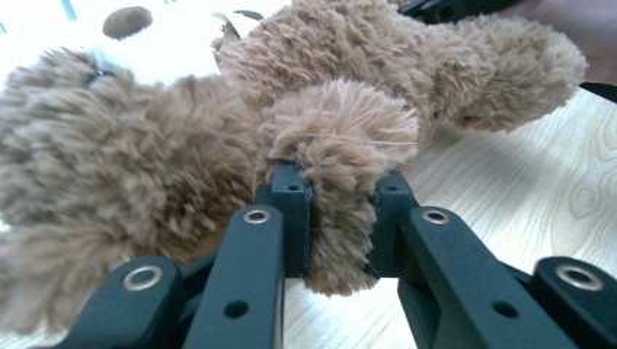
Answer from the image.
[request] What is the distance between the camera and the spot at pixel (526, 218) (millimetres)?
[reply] ~242 millimetres
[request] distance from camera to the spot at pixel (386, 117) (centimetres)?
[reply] ~10.8 centimetres
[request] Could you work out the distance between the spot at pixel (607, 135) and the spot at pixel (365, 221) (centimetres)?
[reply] ~38.5 centimetres
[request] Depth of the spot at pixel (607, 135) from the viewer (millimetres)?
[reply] ~328 millimetres
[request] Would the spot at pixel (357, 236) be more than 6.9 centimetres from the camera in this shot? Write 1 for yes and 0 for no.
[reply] 1
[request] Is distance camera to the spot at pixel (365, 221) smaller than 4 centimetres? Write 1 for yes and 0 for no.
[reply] 0
